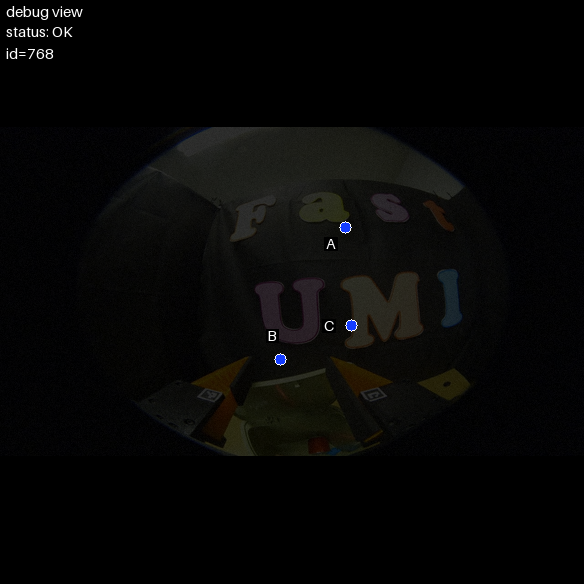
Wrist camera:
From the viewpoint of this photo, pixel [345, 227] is 538 mm away.
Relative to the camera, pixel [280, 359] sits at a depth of 606 mm.
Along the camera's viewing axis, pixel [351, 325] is 500 mm out.
